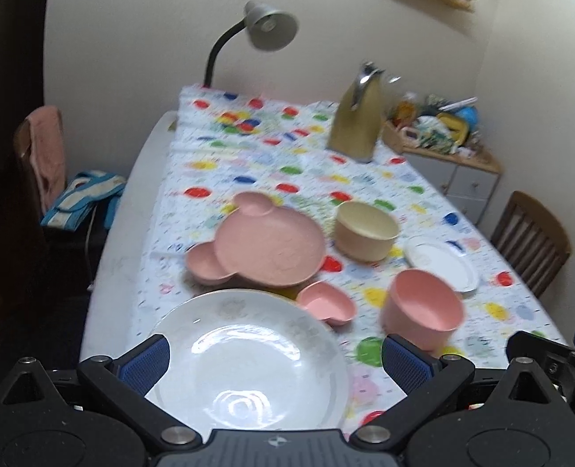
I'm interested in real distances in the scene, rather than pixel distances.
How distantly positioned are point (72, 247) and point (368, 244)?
83.6 cm

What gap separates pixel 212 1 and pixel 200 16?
67 millimetres

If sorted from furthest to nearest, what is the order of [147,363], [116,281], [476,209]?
[476,209], [116,281], [147,363]

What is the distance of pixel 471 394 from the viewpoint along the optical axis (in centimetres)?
8.0

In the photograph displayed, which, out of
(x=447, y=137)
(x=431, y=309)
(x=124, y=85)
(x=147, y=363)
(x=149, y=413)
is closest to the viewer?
(x=149, y=413)

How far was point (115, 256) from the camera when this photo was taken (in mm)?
423

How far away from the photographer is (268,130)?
0.945 m

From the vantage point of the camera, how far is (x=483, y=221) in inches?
53.94

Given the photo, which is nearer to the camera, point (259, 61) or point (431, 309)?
point (431, 309)

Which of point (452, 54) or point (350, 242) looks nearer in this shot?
point (350, 242)

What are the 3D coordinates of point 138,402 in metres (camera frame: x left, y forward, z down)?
(0.036, 0.066, 0.040)

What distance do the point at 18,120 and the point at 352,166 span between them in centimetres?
186.0

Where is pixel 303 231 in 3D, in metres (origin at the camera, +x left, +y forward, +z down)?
(-0.025, 0.531, -0.003)

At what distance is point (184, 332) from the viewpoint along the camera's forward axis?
340 mm

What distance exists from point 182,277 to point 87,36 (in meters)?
1.038

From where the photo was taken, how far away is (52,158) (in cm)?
89.9

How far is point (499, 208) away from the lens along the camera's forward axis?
4.178 feet

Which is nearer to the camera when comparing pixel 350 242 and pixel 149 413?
pixel 149 413

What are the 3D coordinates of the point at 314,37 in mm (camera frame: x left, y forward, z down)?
(-107, 1086, -735)

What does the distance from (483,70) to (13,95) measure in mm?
2533

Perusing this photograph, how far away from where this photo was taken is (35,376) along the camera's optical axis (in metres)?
0.066

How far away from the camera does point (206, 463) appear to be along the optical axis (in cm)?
4.8

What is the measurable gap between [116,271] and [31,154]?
77.8cm
